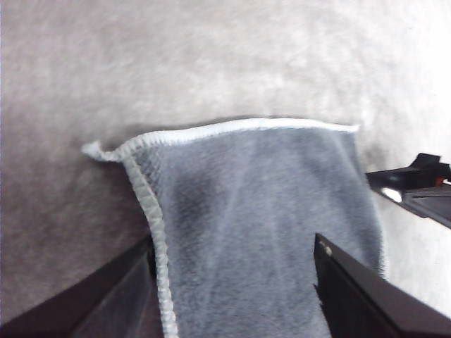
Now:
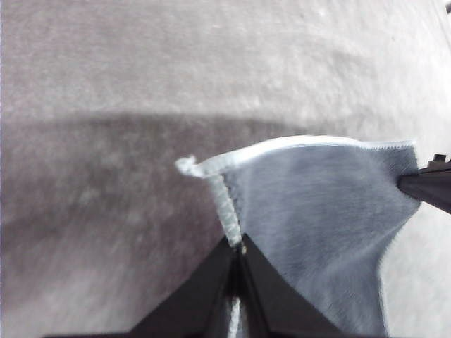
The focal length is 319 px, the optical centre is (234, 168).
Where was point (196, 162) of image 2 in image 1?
moved
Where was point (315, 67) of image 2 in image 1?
[338, 48]
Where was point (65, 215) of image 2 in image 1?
[59, 200]
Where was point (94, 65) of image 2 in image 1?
[101, 17]
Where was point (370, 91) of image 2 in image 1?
[387, 81]
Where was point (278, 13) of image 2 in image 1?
out of view
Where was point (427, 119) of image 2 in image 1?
[435, 116]
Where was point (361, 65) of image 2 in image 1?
[381, 52]
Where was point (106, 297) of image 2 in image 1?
hidden
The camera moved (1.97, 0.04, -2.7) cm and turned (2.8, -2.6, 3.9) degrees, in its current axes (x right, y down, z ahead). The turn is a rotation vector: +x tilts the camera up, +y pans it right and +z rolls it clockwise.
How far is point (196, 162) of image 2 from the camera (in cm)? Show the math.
Same point in image 1: it moved, so can't triangulate
Depth ≈ 20.0 cm
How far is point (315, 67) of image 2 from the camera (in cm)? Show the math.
Same point in image 1: (338, 48)
Lens distortion: small
Without the rotation = (338, 48) rotated by (-2.8, 2.6, -3.9) degrees = (344, 57)
Shift in x = 344 − 315 = 29 px
Pixels from centre = 344 − 234 = 110 px
Depth = (focal length × move right − pixels from centre × move ahead) / shift = (319 × 1.97 − 110 × (-2.7)) / 29 = (628.43 − (-297)) / 29 = 925.43 / 29 = 31.9 cm
